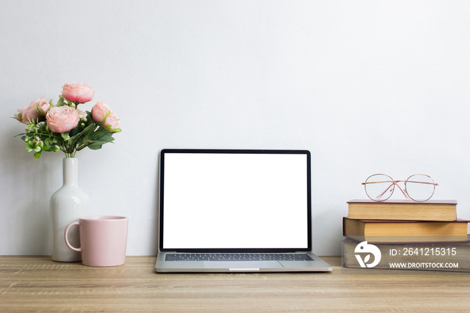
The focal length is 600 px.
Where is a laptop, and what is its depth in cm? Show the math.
Position in the image: (236, 212)
Edge pixels: (159, 207), (311, 216)
Apparent size = sqrt((311 - 159)^2 + (216 - 207)^2) = 152 px
Actual size: about 30.4 cm
Distance = focal length * actual size / apparent size = 600 * 30.4 / 152 = 120.0 cm
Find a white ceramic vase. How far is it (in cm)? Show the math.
Position in the image: (68, 213)
Edge pixels: (64, 261), (72, 158)
Apparent size = sqrt((72 - 64)^2 + (261 - 158)^2) = 103 px
Actual size: about 19.5 cm
Distance = focal length * actual size / apparent size = 600 * 19.5 / 103 = 113.6 cm
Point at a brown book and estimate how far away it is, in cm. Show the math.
Position in the image: (405, 231)
Edge pixels: (342, 228), (466, 231)
Apparent size = sqrt((466 - 342)^2 + (231 - 228)^2) = 124 px
Actual size: about 22.7 cm
Distance = focal length * actual size / apparent size = 600 * 22.7 / 124 = 109.8 cm
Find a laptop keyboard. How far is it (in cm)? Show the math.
Position in the image: (238, 257)
Edge pixels: (165, 257), (313, 260)
Apparent size = sqrt((313 - 165)^2 + (260 - 257)^2) = 148 px
Actual size: about 28.1 cm
Distance = focal length * actual size / apparent size = 600 * 28.1 / 148 = 113.9 cm
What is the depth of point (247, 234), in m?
1.189
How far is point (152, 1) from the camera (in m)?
1.224
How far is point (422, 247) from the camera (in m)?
1.076
